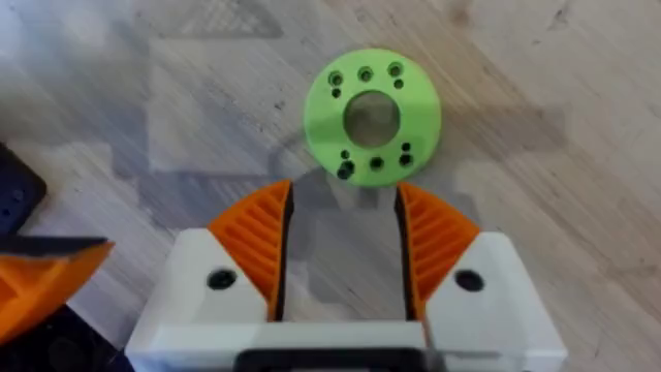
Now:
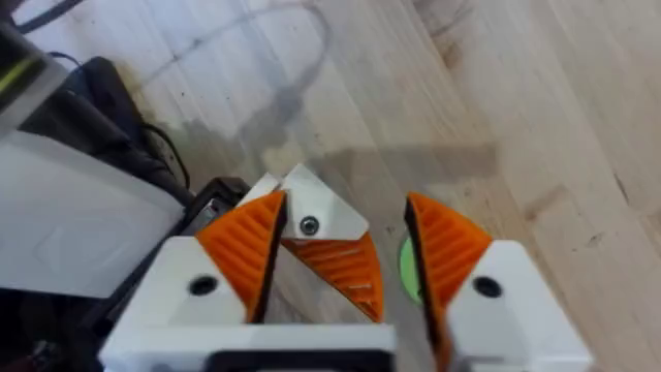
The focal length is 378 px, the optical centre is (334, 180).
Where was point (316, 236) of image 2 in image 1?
moved
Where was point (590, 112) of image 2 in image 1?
out of view
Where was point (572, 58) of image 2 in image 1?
out of view
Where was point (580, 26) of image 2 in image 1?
out of view
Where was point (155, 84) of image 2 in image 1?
out of view
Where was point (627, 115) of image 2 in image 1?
out of view
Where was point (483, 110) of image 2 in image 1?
out of view
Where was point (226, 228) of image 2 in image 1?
on the gripper
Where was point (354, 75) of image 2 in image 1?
out of view
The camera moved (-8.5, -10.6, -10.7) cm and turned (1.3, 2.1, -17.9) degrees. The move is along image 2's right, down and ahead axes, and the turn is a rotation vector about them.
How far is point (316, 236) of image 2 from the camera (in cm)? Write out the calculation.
Same point in image 1: it moved, so can't triangulate
Estimated depth ≈ 20.0 cm
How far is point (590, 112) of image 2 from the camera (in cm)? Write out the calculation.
Same point in image 1: out of view, so can't triangulate
Estimated depth ≈ 34.3 cm
